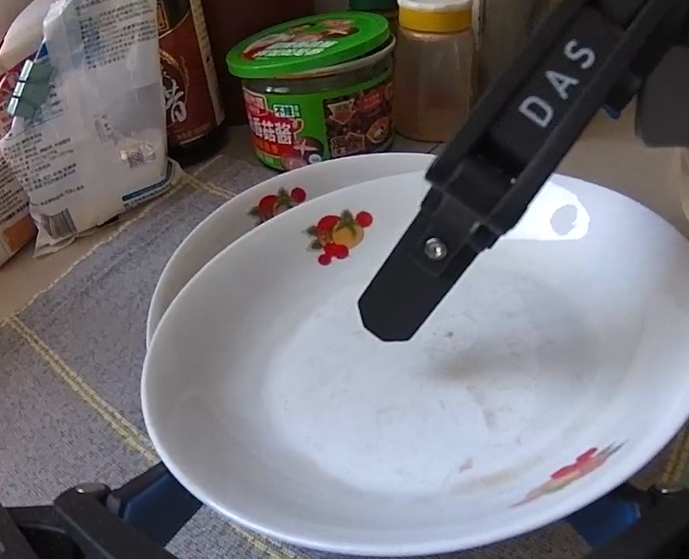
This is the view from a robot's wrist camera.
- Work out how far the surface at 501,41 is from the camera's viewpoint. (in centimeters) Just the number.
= 31.7
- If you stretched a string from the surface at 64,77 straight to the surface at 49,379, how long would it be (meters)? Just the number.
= 0.172
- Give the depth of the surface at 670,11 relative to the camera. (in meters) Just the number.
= 0.095
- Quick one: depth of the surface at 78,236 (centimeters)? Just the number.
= 31.4
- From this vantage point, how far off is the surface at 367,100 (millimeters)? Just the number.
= 306
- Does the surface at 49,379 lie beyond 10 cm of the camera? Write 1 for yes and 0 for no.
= 1
